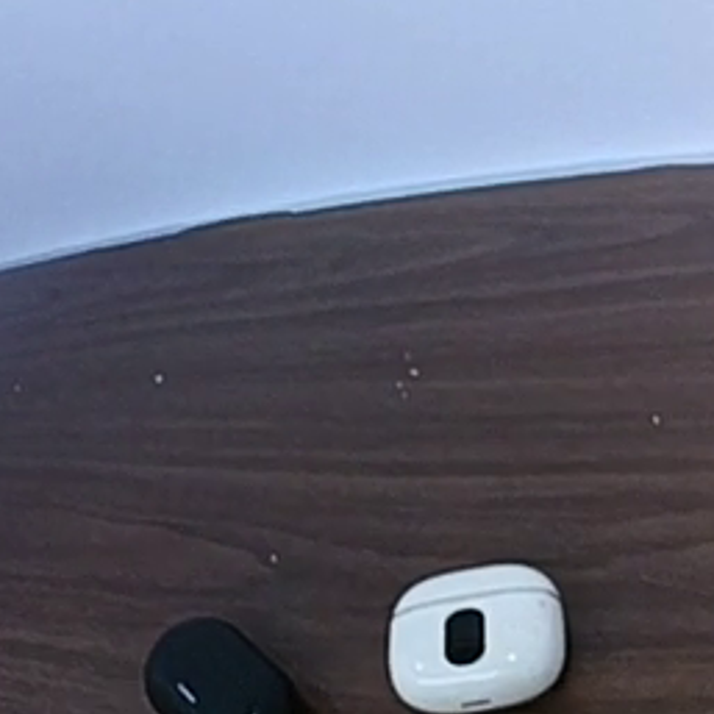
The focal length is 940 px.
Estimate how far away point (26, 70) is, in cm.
51.4
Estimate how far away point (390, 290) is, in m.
0.442
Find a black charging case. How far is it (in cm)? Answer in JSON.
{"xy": [218, 693], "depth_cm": 28.5}
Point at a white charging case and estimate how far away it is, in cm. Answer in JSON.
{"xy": [479, 637], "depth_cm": 27.1}
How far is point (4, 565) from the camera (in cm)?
39.6
